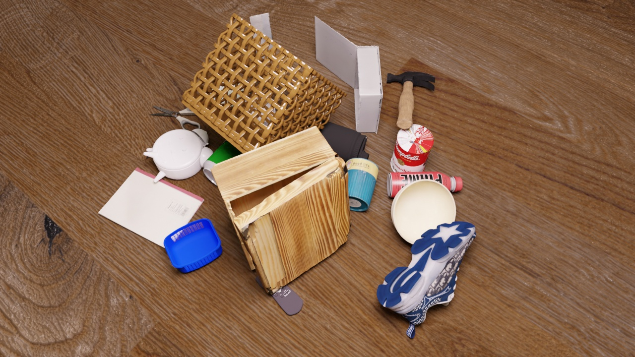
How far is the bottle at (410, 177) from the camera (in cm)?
110.8
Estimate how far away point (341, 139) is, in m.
1.119
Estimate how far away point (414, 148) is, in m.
1.079
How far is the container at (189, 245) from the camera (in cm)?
103.5
